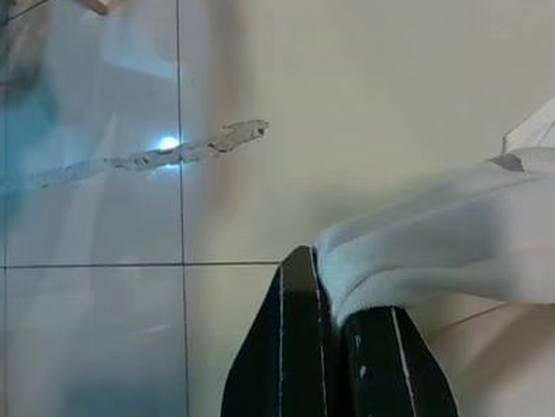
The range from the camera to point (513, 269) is 9.4 centimetres.
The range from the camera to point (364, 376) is 7.0 centimetres.
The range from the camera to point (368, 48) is 78.9 centimetres.
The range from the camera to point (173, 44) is 100.5 centimetres.
